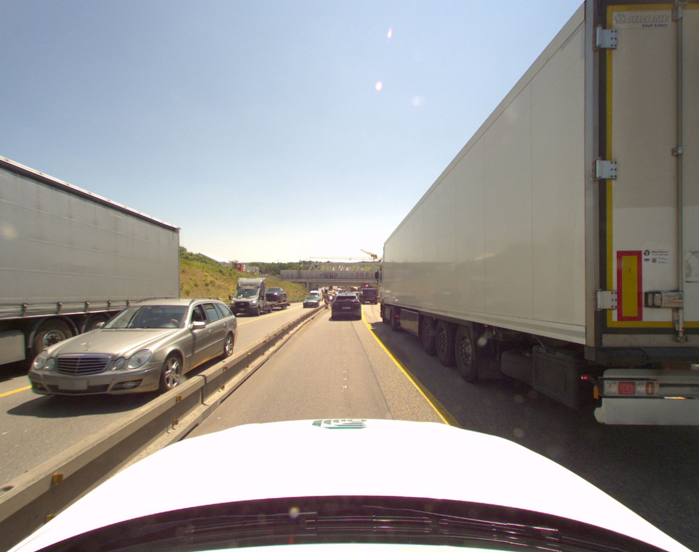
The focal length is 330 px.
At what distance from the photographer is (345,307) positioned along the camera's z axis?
19191mm

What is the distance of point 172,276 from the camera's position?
11.9 metres

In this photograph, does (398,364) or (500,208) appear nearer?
(500,208)

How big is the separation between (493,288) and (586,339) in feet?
5.75

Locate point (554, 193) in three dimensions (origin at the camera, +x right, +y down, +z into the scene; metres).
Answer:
(1.95, -0.77, 3.32)

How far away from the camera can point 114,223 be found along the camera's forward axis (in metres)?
8.88

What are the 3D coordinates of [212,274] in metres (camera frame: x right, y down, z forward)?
(-20.77, -0.06, 49.92)

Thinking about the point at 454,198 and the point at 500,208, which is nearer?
the point at 500,208

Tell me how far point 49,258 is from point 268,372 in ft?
16.8

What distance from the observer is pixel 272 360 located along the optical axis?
25.0 feet

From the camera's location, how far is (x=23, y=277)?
239 inches

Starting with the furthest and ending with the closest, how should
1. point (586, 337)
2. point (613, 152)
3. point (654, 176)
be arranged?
point (586, 337)
point (613, 152)
point (654, 176)

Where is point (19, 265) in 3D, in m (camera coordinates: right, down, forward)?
(-6.20, -0.18, 6.03)

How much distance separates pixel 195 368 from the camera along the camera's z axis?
5.98 m

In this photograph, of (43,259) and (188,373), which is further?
(43,259)

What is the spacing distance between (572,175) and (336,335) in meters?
10.1

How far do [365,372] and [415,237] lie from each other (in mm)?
4255

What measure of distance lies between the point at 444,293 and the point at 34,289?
26.6ft

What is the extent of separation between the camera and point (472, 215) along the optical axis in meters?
5.33

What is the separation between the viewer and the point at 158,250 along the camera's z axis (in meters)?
10.9

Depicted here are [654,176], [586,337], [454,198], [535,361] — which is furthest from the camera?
[454,198]

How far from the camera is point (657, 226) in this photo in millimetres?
2402

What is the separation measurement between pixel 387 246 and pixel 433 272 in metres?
7.80
